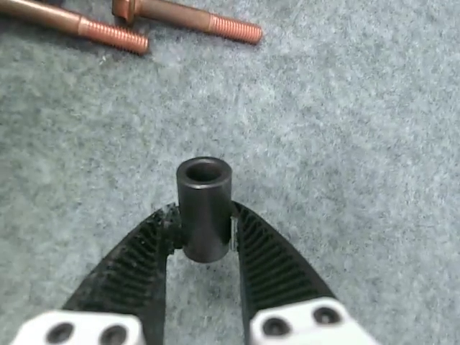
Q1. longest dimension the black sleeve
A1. Approximately 4.2 centimeters.

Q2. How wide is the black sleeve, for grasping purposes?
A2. It measures about 2.1 centimeters.

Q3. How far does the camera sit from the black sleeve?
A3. Somewhere near 11.3 centimeters.

